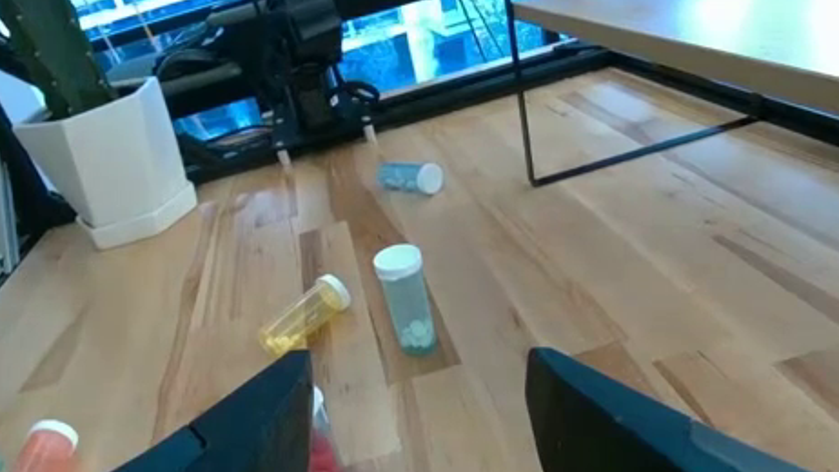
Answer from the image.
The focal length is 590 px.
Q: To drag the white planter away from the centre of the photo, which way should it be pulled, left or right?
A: Left
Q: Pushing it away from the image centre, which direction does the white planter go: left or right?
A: Left
